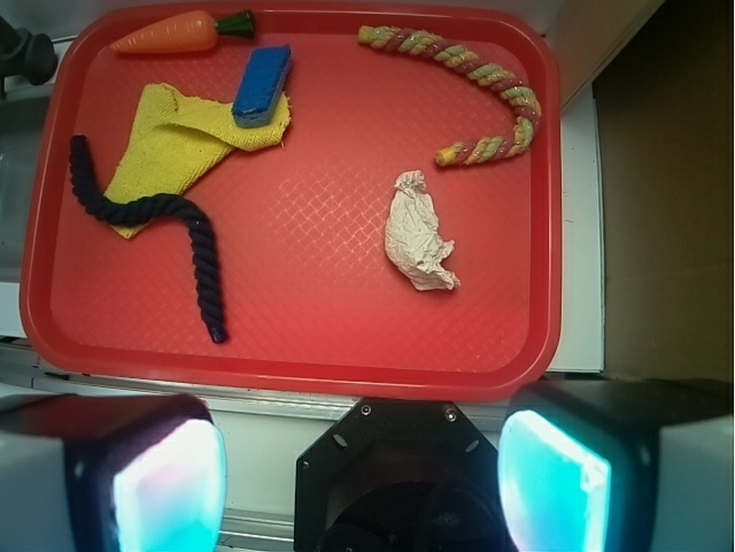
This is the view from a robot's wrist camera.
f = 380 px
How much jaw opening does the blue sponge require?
30 mm.
